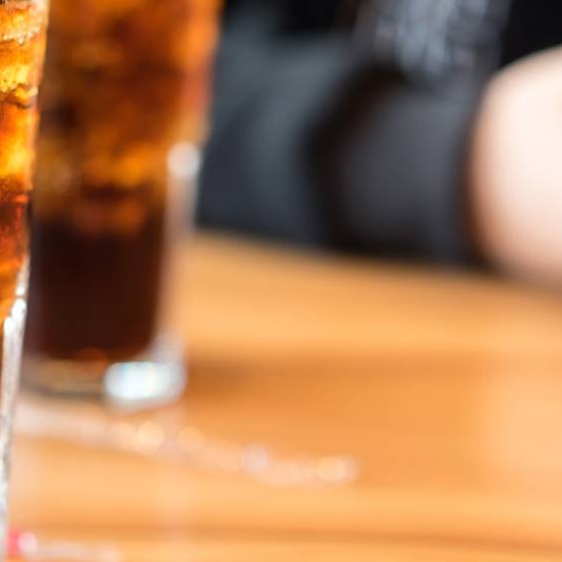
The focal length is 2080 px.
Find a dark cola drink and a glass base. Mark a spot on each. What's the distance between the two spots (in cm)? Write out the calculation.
Dark cola drink: pixel (112, 105), depth ≈ 60.0 cm
Glass base: pixel (112, 377), depth ≈ 61.8 cm
Offset in the image plane ≈ 8.0 cm
Depth offset = 61.8 - 60.0 = 1.8 cm
Straight-line distance = √(offset in the image plane² + depth offset²) = √(8.0² + 1.8²) = 8.2 cm
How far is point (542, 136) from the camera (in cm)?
73.1
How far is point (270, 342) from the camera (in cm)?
64.8
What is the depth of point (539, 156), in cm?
72.8
